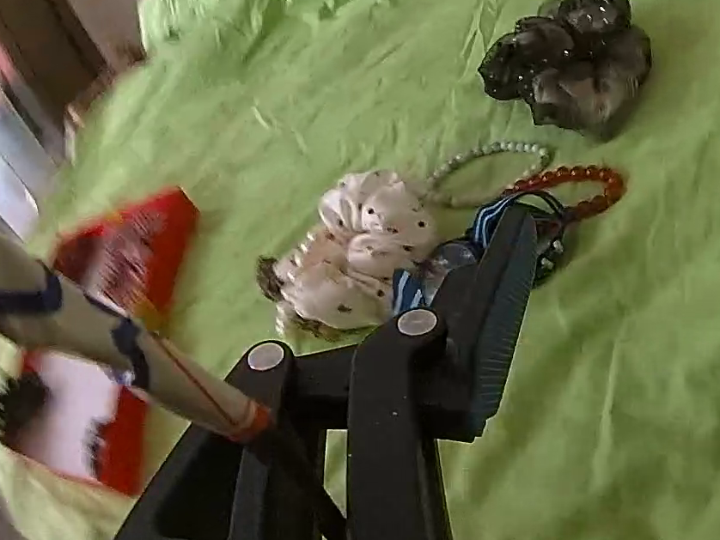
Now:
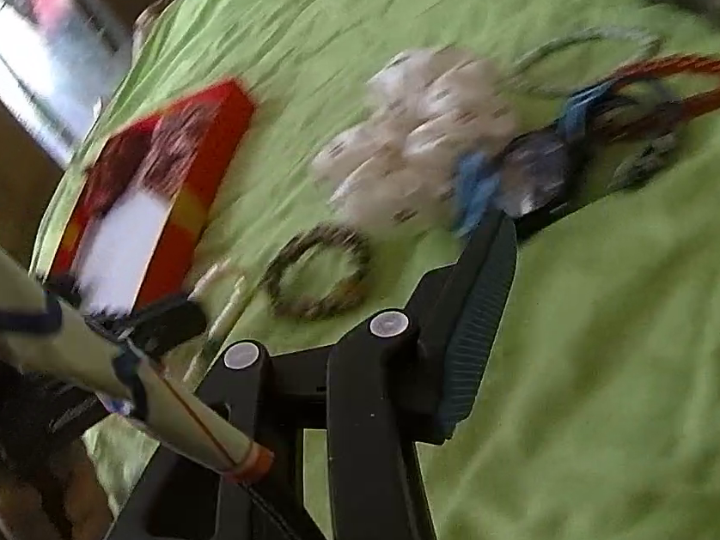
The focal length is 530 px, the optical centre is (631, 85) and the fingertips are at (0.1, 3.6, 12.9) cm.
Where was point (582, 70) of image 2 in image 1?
[488, 182]
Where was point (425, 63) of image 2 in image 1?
[361, 184]
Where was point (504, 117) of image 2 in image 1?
[425, 227]
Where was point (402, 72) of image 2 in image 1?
[341, 192]
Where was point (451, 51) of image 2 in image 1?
[380, 173]
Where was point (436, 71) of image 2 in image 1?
[369, 190]
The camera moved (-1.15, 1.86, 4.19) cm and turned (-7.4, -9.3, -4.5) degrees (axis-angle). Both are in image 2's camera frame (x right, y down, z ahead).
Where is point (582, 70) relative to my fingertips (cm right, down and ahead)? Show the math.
Same point in image 1: (488, 182)
Lens distortion: too large to triangulate
Estimated depth ≈ 25.2 cm
Right of the camera = (x - centre x) · depth / focal length = (582 - 631) · 25.2 / 530 = -2.3 cm
Down from the camera = (y - centre y) · depth / focal length = (70 - 85) · 25.2 / 530 = -0.7 cm
Offset = (right, down, depth) - fingertips = (-2.3, -0.7, 25.2) - (0.1, 3.6, 12.9) = (-2.4, -4.3, 12.3) cm
Would closing now pinch that exact spot? no
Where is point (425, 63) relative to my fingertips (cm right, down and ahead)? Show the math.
Same point in image 1: (361, 184)
Lens distortion: too large to triangulate
Estimated depth ≈ 22.3 cm
Right of the camera ≈ -9.1 cm
Down from the camera ≈ -1.0 cm
Offset = (right, down, depth) - fingertips = (-9.1, -1.0, 22.3) - (0.1, 3.6, 12.9) = (-9.2, -4.6, 9.4) cm
Would closing now pinch that exact spot? no
